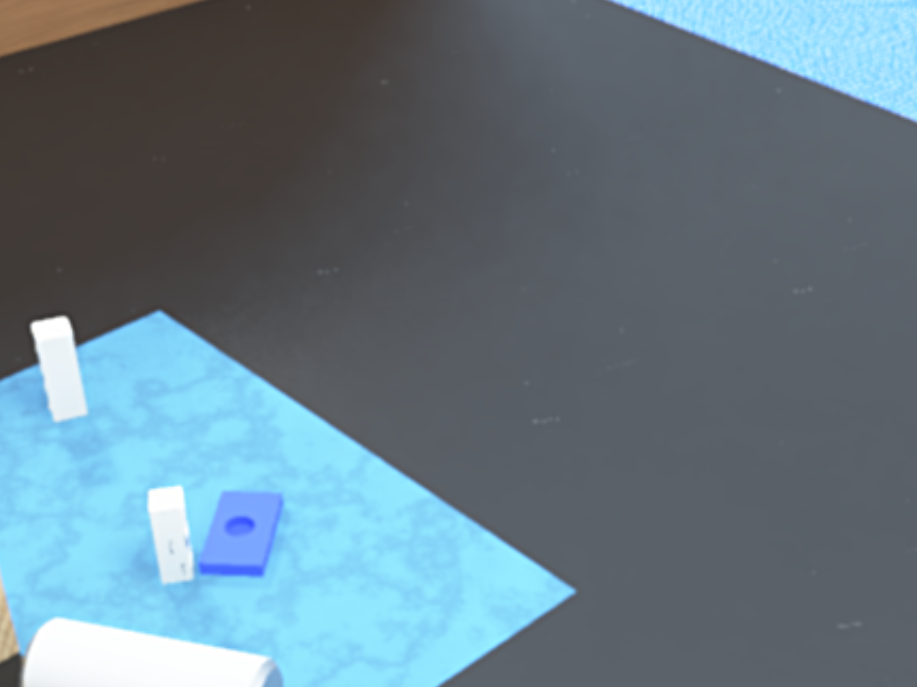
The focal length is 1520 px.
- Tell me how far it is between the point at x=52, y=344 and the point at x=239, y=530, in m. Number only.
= 0.196
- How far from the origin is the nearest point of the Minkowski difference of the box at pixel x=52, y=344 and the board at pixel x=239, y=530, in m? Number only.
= 0.147
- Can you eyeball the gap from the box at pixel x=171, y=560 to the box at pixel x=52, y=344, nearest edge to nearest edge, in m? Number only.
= 0.178
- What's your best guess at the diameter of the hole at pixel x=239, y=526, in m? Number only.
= 0.020
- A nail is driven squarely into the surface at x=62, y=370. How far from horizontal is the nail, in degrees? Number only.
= 0
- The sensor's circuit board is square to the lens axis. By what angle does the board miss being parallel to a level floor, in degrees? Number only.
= 57
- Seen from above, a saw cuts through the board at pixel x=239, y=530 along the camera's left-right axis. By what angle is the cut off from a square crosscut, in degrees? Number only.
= 5
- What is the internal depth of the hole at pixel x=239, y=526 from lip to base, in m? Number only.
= 0.007
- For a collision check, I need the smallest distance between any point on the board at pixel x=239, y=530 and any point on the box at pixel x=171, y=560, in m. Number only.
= 0.004
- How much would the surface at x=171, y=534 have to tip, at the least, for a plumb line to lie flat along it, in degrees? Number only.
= 0
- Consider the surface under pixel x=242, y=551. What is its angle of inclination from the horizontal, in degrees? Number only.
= 0
